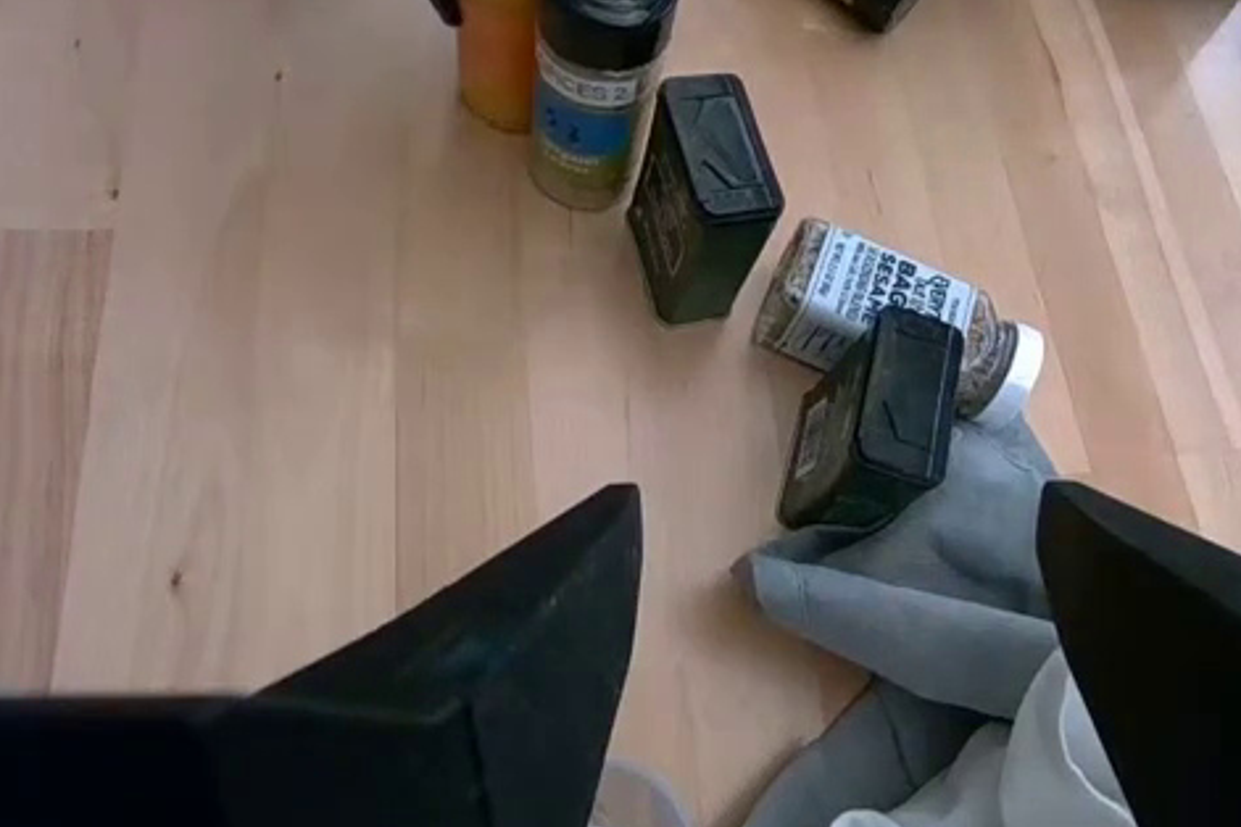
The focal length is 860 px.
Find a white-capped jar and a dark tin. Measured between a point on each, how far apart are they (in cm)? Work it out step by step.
White-capped jar: at (841, 288), depth: about 32.3 cm
Dark tin: at (876, 414), depth: about 26.3 cm
Gap in the image plane: about 4.6 cm
Depth gap = 32.3 - 26.3 = 6.0 cm
Distance = sqrt(gap in the image plane^2 + depth gap^2) = sqrt(4.6^2 + 6.0^2) = 7.6 cm
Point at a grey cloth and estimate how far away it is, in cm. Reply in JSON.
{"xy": [928, 625], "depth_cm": 25.2}
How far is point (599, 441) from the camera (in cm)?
32.1
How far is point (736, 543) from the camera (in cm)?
31.9
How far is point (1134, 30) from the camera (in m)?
0.501
